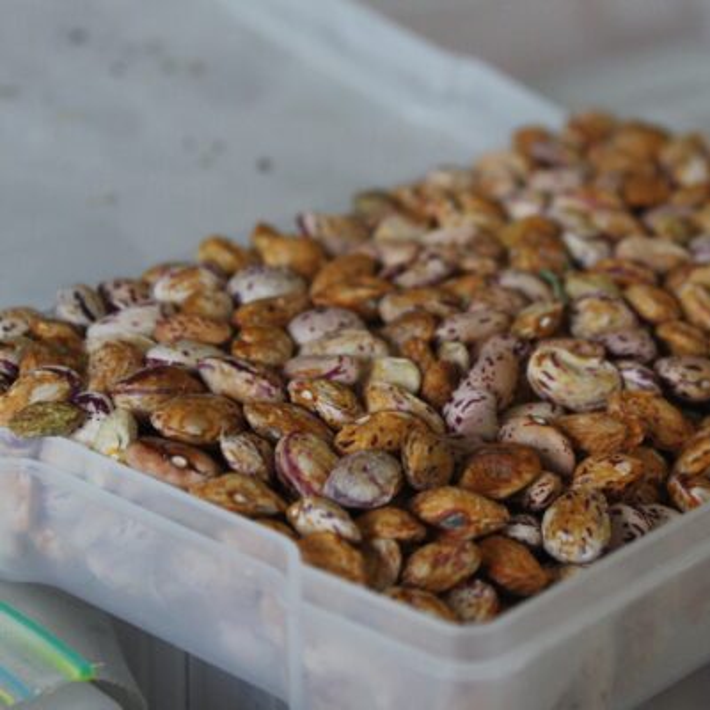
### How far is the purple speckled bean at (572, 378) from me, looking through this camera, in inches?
Maybe 15.2 inches.

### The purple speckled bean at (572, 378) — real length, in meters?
That's around 0.015 meters.

